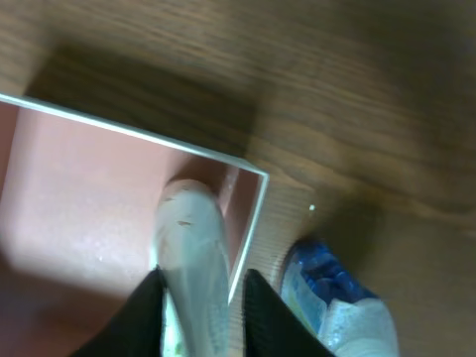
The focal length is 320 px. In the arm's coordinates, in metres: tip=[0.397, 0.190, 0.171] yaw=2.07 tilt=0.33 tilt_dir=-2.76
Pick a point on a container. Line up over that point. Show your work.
Container: pixel (40, 179)
Where the gripper would land: (196, 197)
Gap right in the image ≈ -0.131 m
Gap up in the image ≈ 0.015 m
Image right, in the arm's axes = (cos(yaw), sin(yaw)) = (cos(2.07), sin(2.07)) = (-0.479, 0.878)
Image up, in the arm's axes = (-sin(yaw), cos(yaw)) = (-0.878, -0.479)
Move = gap right × image right + gap up × image up = -0.131 × (-0.479, 0.878) + 0.015 × (-0.878, -0.479) = (0.050, -0.122) m
Goal = tip + move = (0.397, 0.190) + (0.050, -0.122) = (0.447, 0.068) m
Length of the move = √(0.050² + (-0.122)²) = 0.132 m
Lined up already (within 0.02 m)? 0.132 ≥ 0.02, so no
